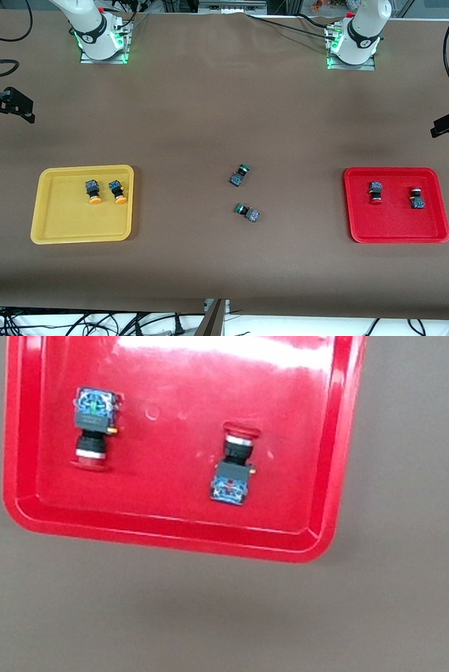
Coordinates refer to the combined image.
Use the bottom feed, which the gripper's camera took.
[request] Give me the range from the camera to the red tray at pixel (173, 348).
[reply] 531 millimetres.
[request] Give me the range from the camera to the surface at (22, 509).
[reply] 531 millimetres.
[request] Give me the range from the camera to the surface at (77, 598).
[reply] 575 millimetres.
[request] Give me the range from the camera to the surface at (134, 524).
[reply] 546 millimetres.
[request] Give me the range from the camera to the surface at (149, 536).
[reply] 533 millimetres.
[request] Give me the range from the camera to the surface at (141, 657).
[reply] 585 millimetres.
